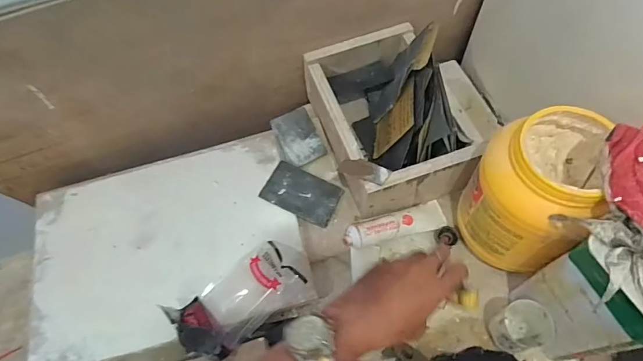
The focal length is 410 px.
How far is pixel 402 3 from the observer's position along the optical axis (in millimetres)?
678

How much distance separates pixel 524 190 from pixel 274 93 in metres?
0.486

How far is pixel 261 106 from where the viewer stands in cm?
81.0

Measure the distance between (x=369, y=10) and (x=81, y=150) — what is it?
57.5cm

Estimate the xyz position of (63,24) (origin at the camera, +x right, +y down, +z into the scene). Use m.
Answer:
(-0.332, -0.200, 0.523)

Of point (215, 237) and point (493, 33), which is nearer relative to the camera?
point (215, 237)

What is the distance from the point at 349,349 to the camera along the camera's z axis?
1.252 feet

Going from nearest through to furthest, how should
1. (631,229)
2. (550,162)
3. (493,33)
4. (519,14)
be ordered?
1. (631,229)
2. (550,162)
3. (519,14)
4. (493,33)

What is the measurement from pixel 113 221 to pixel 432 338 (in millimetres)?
523

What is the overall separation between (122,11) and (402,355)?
57.7 cm

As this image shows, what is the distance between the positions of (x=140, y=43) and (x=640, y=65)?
2.118ft

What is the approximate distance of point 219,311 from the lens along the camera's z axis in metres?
0.573

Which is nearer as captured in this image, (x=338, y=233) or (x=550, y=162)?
(x=550, y=162)

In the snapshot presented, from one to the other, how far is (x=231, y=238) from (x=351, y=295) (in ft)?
0.922

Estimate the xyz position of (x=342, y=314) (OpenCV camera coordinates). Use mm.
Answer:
(20, 128, 389)

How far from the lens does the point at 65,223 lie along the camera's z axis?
67.5 cm

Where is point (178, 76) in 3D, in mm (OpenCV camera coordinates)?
(-228, -166, 651)

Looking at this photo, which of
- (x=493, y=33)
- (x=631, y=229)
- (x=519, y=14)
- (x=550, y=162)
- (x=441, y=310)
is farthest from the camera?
(x=493, y=33)

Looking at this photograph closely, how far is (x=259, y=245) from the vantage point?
2.034 ft

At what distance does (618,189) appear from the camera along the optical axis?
40.2 centimetres

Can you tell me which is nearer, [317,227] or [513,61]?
[317,227]

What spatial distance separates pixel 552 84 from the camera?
0.636 m

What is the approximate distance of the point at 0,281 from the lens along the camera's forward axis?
2.238 feet
